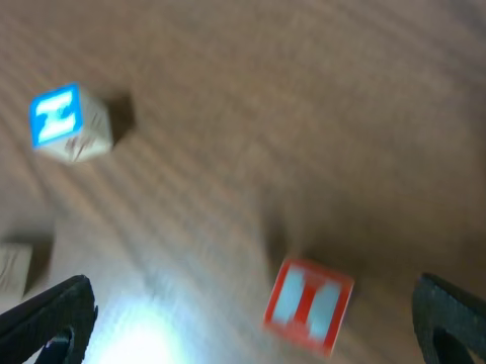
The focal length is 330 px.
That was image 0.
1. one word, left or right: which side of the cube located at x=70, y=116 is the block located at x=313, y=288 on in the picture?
Right.
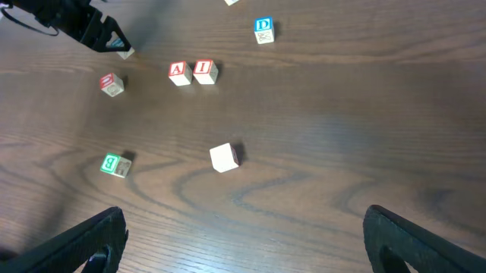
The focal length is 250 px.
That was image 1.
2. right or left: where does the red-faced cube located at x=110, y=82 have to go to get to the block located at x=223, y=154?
Right.
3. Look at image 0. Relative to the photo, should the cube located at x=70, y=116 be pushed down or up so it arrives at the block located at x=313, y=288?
Down.
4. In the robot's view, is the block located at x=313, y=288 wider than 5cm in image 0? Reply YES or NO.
NO.
